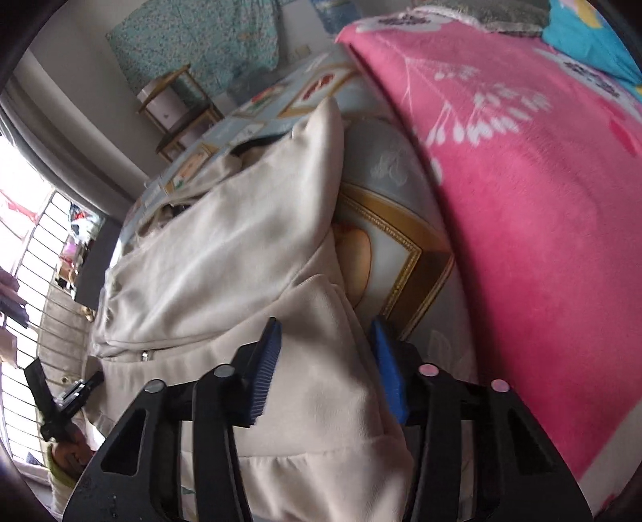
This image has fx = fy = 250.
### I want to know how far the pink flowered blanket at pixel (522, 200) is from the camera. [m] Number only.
0.110

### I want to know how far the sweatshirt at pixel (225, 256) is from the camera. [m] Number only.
0.180

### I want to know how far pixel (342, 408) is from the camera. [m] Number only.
0.097

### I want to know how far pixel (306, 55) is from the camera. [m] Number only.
1.290

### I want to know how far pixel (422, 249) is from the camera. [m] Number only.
0.136

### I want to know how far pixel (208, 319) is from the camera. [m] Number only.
0.164

